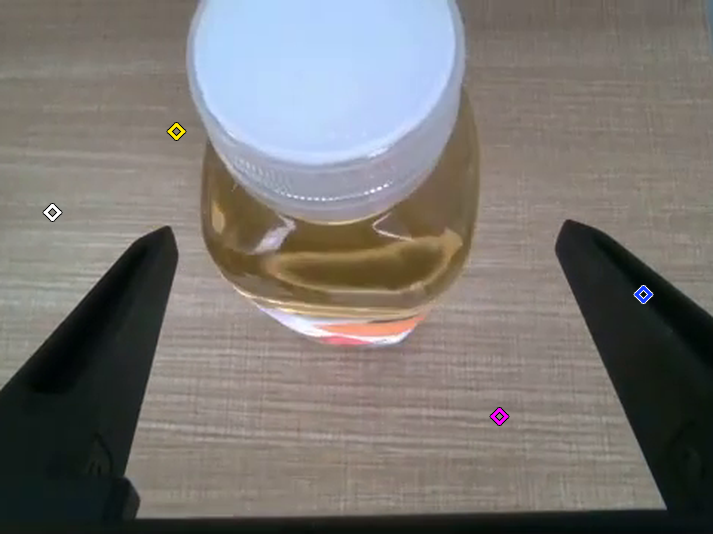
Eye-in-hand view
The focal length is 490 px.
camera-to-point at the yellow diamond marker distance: 264 mm.
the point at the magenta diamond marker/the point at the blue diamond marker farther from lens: The point at the magenta diamond marker.
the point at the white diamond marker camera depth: 253 mm.
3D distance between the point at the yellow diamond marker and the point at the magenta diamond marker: 223 mm.
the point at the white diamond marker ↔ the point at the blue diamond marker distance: 276 mm.
